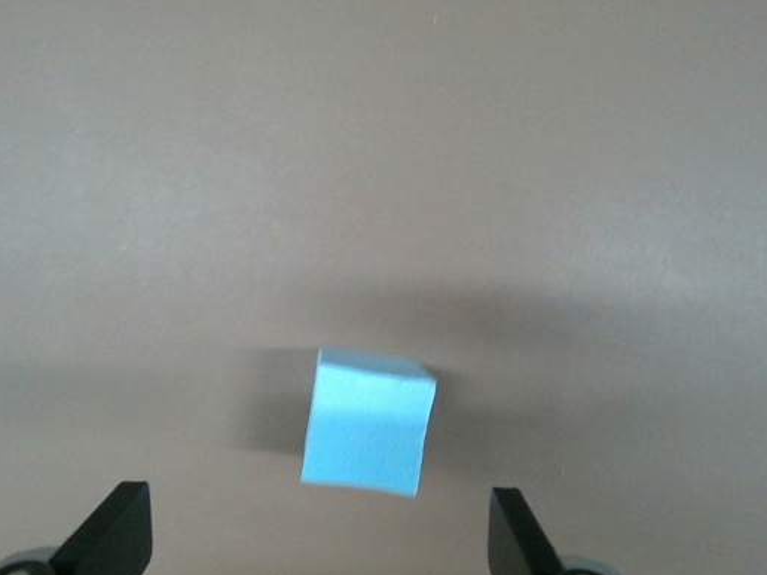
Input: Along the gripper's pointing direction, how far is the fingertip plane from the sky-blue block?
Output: ~11.7 cm
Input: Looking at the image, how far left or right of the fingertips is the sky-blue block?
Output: 1.6 cm to the right
